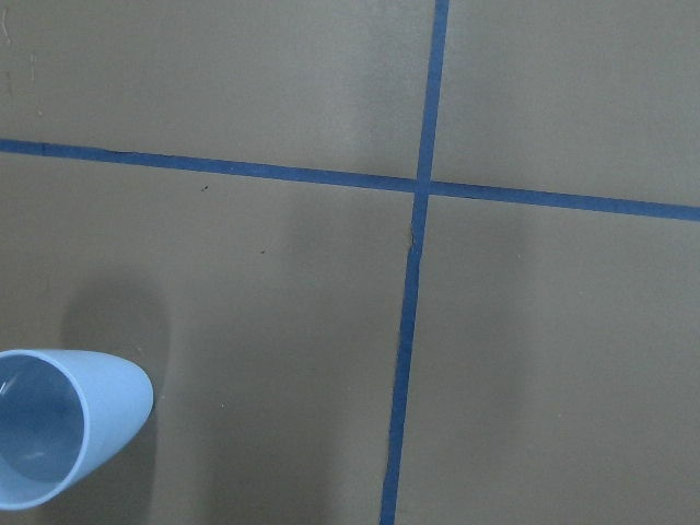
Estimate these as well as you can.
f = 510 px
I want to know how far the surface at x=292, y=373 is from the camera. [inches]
14.0
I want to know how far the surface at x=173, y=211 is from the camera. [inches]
14.7
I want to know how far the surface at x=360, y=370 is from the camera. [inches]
14.0
